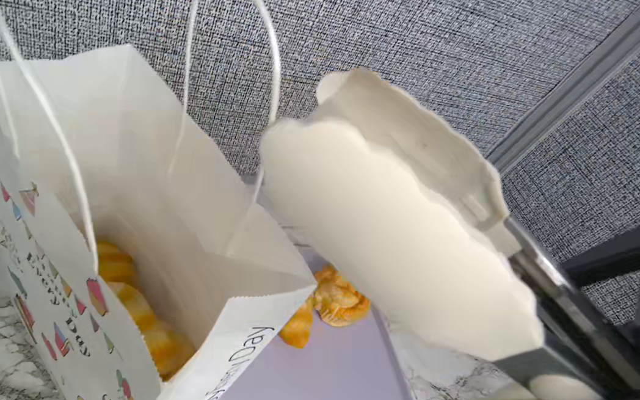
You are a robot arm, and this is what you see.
What's the z-distance of the spot at pixel (312, 193) from the camera? In centimetres, please. No need to be exact. Answer in a sentence.
=> I'd say 11 centimeters.
Pick the nearer of the spot at pixel (530, 2) and the spot at pixel (518, 209). Answer in a sentence.
=> The nearer one is the spot at pixel (530, 2).
Guess how far the spot at pixel (311, 176) is from the lens. In centimetres, please. No need to be exact. Tell me briefly.
=> About 11 centimeters.
Give me the depth of the spot at pixel (410, 79). In centimetres, please. No need to be exact. Answer in a sentence.
=> I'd say 71 centimeters.
Looking at this photo, is the spot at pixel (72, 355) farther from the camera than the spot at pixel (491, 130)? Answer yes or no.
=> No
